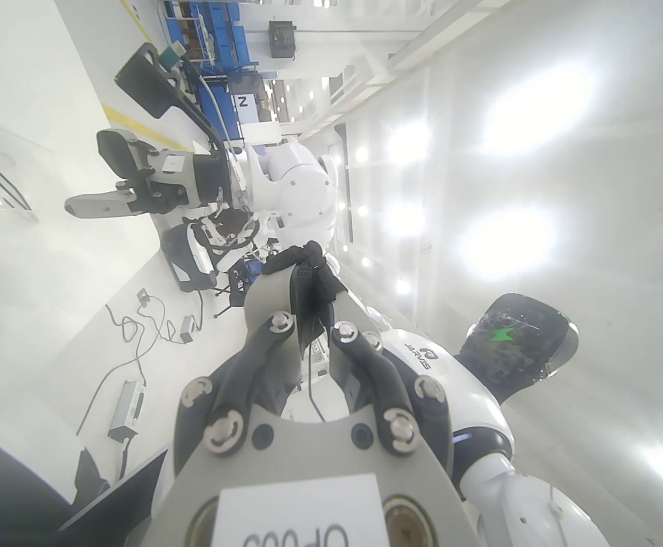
Does the spot at pixel (458, 249) appear deeper in the image than the spot at pixel (140, 359)?
yes
I'm trying to tell which is farther from the camera, the spot at pixel (201, 253) or the spot at pixel (167, 73).
spot at pixel (201, 253)
camera to the spot at pixel (135, 75) distance pls
In m, please.
0.18
